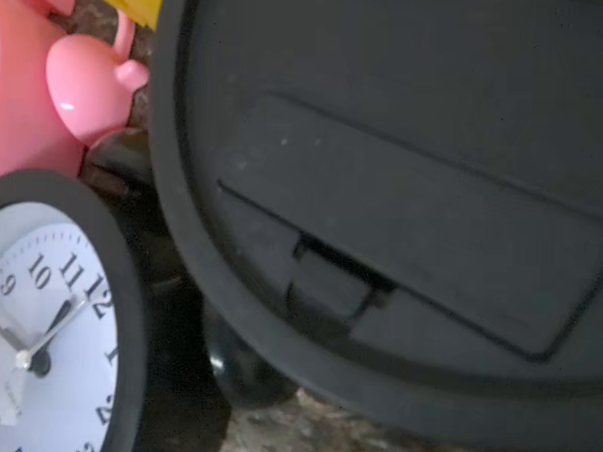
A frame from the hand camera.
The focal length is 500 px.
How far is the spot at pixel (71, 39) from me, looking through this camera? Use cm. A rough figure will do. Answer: Approximately 17cm.
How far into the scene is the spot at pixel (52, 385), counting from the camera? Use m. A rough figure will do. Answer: Approximately 0.13m.
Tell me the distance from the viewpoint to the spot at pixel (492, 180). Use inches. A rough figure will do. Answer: Approximately 3in.
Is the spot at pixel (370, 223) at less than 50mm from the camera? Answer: No.
